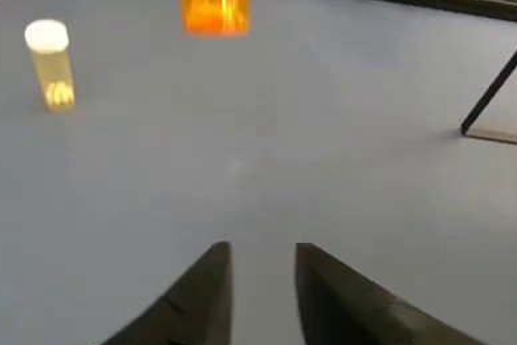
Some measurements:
If I'm looking through this camera, how far away is the small pale bottle located at (51,63)? Report lengths in mm. Roughly is fine. Format: JSON
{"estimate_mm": 303}
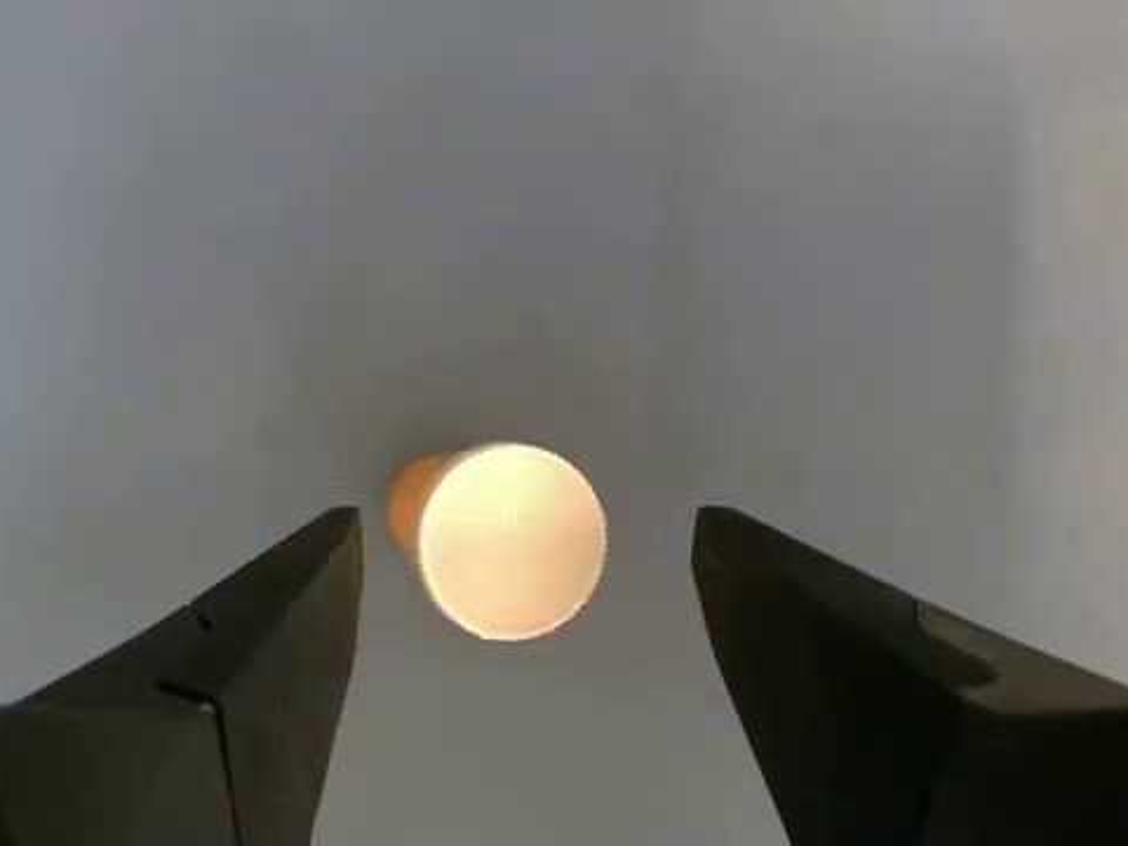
If I'm looking through this camera, how far away is the small white-capped orange medicine bottle located at (499,539)? Report lengths in mm. Roughly is fine. Format: JSON
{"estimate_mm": 102}
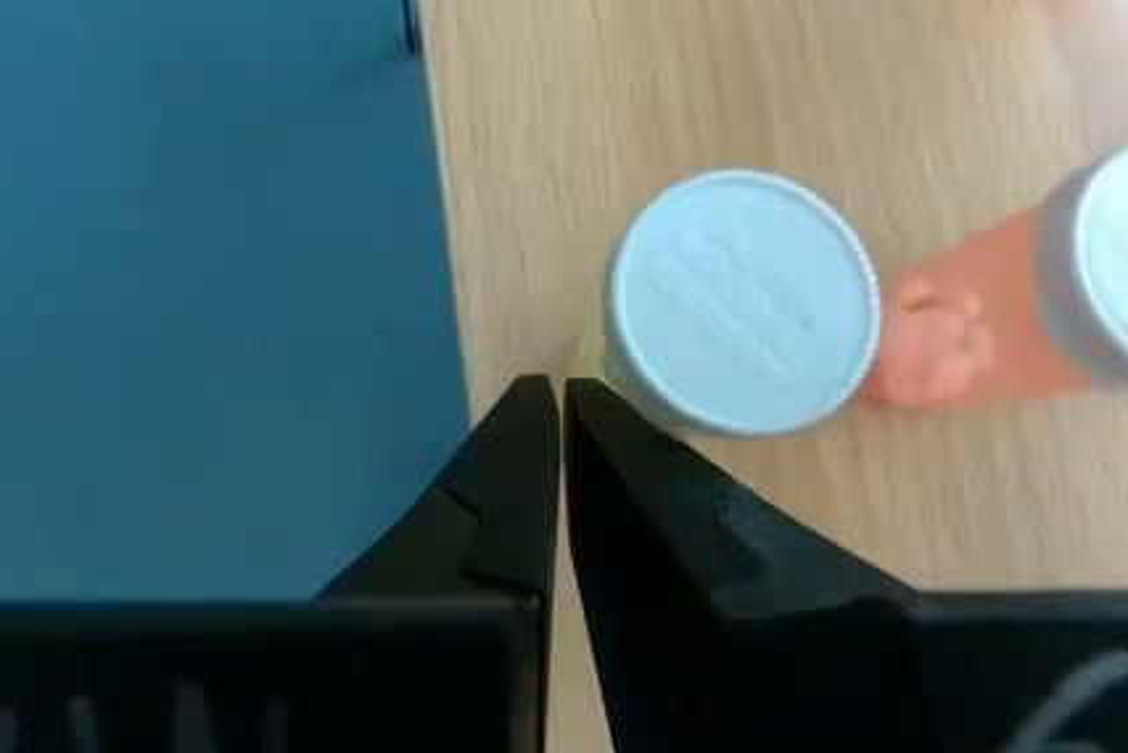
If I'm looking through this camera, how far away is the white cap located at (743,302)? Report lengths in mm. Roughly is fine. Format: JSON
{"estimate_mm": 85}
